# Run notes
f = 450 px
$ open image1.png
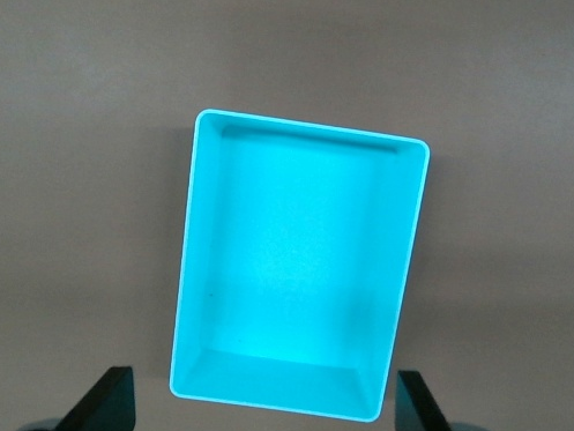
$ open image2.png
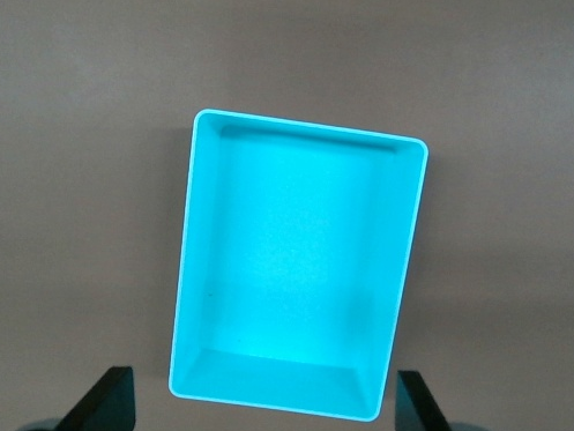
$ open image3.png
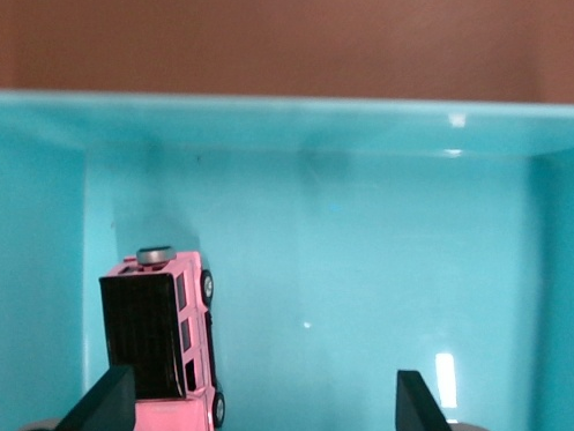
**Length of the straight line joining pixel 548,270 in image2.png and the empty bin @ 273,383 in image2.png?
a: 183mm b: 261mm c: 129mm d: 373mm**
d

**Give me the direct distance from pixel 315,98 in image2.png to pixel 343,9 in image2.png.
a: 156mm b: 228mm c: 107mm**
c

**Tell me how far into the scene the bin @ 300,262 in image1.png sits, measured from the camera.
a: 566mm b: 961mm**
a

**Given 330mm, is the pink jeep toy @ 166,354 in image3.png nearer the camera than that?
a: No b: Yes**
b

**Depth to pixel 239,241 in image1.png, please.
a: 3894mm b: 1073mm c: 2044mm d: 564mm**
d

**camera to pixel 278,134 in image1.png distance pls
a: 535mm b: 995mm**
a

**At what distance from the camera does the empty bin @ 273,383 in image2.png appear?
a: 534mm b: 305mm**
a

